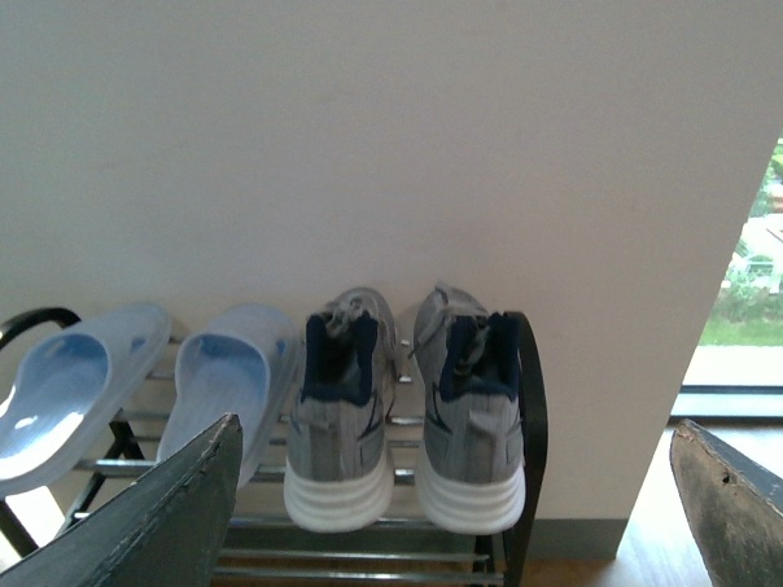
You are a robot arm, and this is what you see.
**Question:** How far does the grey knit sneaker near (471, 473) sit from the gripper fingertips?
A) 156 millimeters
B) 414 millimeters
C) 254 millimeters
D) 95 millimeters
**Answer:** C)

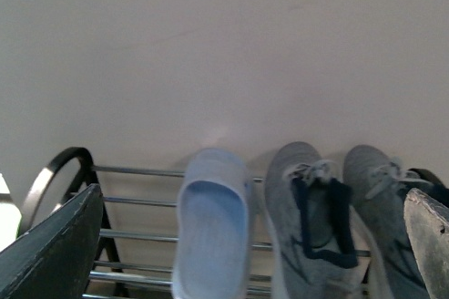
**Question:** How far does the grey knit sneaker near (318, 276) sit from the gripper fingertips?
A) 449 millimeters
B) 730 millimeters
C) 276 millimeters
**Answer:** C)

